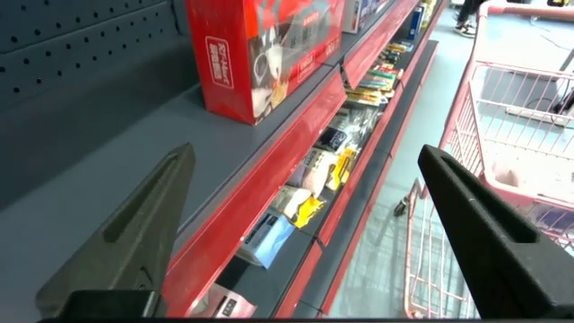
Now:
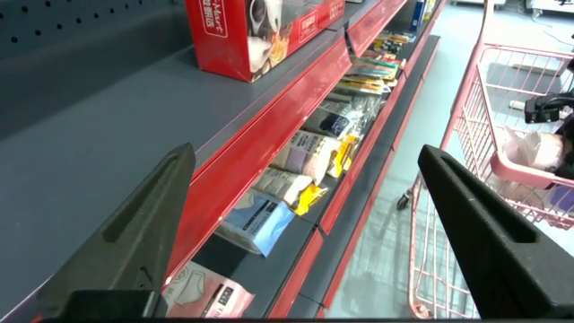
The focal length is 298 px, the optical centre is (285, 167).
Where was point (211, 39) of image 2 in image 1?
[218, 89]
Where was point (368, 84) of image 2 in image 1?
[365, 96]
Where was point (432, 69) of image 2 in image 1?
[430, 74]
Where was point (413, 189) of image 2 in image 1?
[409, 196]
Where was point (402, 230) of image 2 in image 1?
[399, 236]
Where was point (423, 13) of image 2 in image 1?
[421, 22]
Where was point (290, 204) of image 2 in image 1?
[289, 217]
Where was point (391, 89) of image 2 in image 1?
[388, 100]
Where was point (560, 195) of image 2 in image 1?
[543, 211]
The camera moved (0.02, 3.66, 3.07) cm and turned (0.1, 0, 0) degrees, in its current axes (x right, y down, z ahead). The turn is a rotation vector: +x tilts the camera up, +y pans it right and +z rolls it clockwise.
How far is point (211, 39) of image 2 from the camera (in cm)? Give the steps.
Same point in image 1: (218, 89)
Lens distortion: small
Corrected for the turn = (218, 89) rotated by (-0.1, 0, 0) degrees = (218, 90)
Shift in y = 90 − 39 = 51 px
Pixels from centre = 90 − 167 = -77 px
Depth = (focal length × move down − pixels from centre × move ahead) / shift = (298 × 3.66 − (-77) × 3.07) / 51 = (1090.68 − (-236.39)) / 51 = 1327.07 / 51 = 26.0 cm
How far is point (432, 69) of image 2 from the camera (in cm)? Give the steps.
Same point in image 1: (430, 74)
Lens distortion: small
Corrected for the turn = (430, 74) rotated by (-0.1, 0, 0) degrees = (430, 75)
Shift in y = 75 − 69 = 6 px, too small to triangulate
Depth ≈ 229.4 cm
